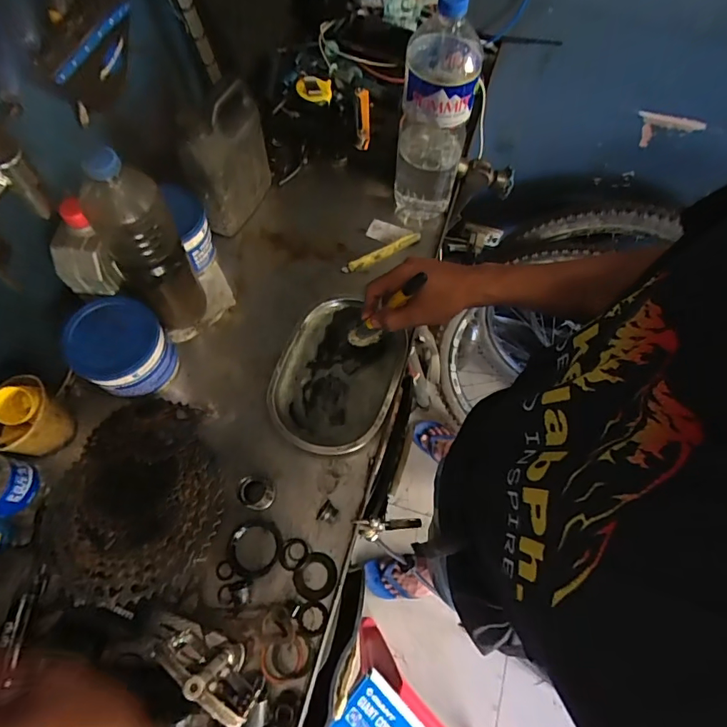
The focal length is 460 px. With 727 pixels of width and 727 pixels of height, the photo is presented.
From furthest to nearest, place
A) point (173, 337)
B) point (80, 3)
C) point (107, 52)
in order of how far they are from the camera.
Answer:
point (173, 337) > point (107, 52) > point (80, 3)

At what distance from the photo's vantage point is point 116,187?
0.449 m

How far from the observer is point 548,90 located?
36.67 inches

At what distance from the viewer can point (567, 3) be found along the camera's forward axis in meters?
0.780

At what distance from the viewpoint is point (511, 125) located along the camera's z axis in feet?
3.278

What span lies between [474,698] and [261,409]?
3.635ft

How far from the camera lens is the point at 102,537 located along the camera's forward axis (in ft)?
1.726

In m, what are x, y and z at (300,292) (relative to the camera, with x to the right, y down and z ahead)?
(-0.093, -0.107, 0.687)

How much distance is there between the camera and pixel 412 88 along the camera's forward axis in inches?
20.70

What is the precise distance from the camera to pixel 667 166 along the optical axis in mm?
952

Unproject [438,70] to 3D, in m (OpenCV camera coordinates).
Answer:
(0.093, -0.361, 0.552)

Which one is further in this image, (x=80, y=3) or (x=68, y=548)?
(x=68, y=548)

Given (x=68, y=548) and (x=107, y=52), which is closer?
(x=107, y=52)

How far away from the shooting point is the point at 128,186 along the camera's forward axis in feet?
1.490

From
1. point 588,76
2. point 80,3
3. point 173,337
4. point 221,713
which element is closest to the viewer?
point 221,713

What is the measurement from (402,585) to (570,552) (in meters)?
1.117

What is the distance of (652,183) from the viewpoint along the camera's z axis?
99.8cm

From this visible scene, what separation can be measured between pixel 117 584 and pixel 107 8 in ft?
1.925

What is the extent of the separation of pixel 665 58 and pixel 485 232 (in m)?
0.580

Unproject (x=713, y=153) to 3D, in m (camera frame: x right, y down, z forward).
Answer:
(0.722, -0.432, 0.907)

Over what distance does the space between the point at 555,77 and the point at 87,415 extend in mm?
1033

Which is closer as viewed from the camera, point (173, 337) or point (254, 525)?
point (254, 525)

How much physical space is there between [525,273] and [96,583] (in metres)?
0.563
